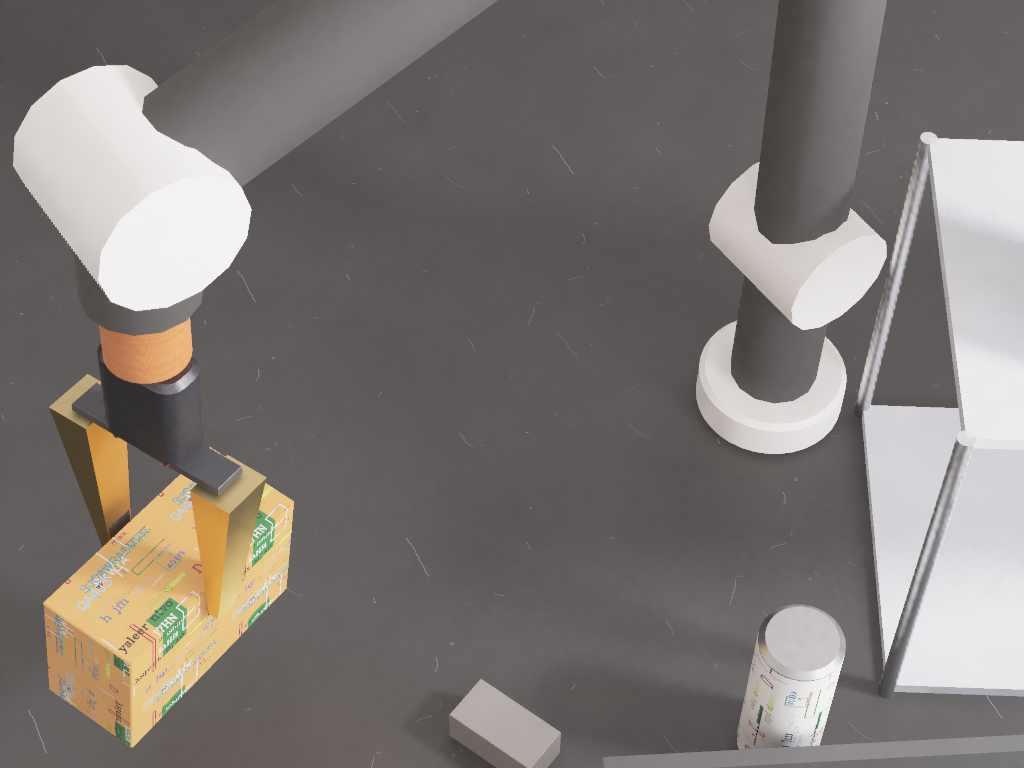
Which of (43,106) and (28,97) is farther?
(28,97)

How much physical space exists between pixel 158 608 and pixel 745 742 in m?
0.396

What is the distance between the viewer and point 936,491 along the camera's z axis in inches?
57.94

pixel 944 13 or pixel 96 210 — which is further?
pixel 944 13

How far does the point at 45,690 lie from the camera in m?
1.374

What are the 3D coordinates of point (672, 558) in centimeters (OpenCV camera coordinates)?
(11.1, 12.1, 144.5)

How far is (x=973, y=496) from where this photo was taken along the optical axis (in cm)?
146.9

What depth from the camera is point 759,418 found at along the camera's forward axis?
1.476m

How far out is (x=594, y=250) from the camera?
161.7 centimetres

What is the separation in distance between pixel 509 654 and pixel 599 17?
62.9 centimetres

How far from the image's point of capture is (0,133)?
1.684 meters

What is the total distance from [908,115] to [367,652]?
66.2 centimetres

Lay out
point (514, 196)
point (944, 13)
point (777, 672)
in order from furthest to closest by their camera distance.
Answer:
point (944, 13) → point (514, 196) → point (777, 672)

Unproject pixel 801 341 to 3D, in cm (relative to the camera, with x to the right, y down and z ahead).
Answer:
(19.9, -2.9, 143.1)

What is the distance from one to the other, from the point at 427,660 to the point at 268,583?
16.5 cm

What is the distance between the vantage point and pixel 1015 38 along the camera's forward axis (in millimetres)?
1770

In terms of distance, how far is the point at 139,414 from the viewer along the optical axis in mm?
1095

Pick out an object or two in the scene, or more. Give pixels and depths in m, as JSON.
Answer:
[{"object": "can", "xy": [791, 679], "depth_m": 1.241}]
